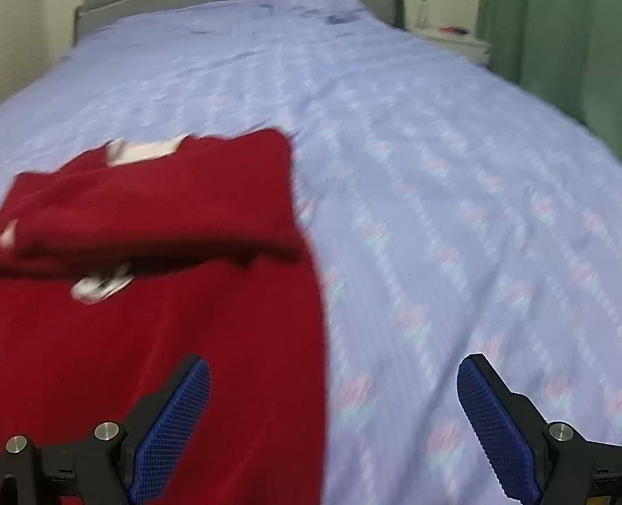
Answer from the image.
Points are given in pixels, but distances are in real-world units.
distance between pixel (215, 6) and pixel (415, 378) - 1.754 meters
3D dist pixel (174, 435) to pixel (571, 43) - 1.750 meters
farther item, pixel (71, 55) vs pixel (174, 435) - pixel (71, 55)
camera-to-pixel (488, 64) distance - 1.729 meters
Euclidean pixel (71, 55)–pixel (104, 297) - 1.634 meters
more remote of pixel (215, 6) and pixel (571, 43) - pixel (215, 6)
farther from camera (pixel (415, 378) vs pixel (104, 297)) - pixel (104, 297)
